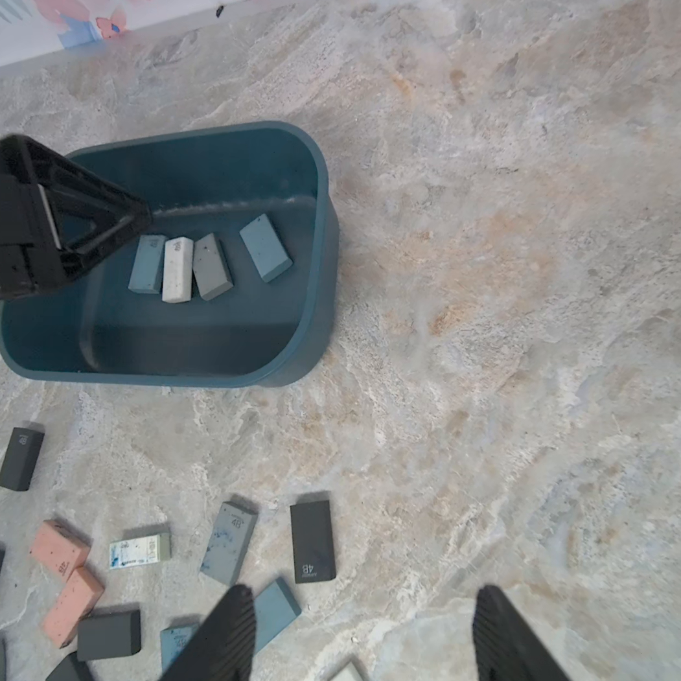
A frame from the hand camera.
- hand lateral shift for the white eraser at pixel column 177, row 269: Left: 149 mm.
